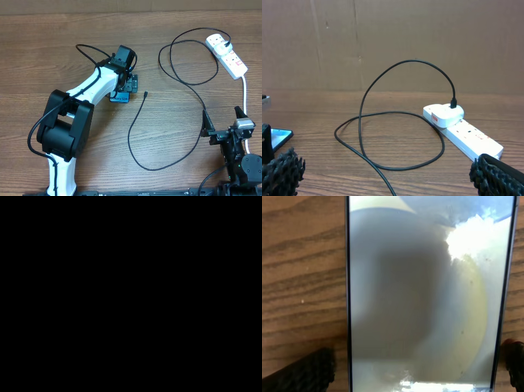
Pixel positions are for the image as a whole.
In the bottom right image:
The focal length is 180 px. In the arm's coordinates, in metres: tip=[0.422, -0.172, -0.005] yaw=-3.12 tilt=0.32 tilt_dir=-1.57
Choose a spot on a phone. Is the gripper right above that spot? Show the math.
Phone: at (421, 289)
Where the gripper would land: (414, 356)
Offset right in the picture ≈ 0.004 m
Offset up in the picture ≈ 0.037 m
Picture right, in the arm's axes = (cos(yaw), sin(yaw)) = (cos(-3.12), sin(-3.12)) = (-1.000, -0.022)
Picture up, in the arm's axes = (-sin(yaw), cos(yaw)) = (0.022, -1.000)
Move = offset right × picture right + offset up × picture up = 0.004 × (-1.000, -0.022) + 0.037 × (0.022, -1.000) = (-0.003, -0.037) m
New position = tip + move = (0.422, -0.172) + (-0.003, -0.037) = (0.419, -0.209) m
Distance to move = √((-0.003)² + (-0.037)²) = 0.037 m
Lined up (within 0.02 m)? 0.037 ≥ 0.02, so no
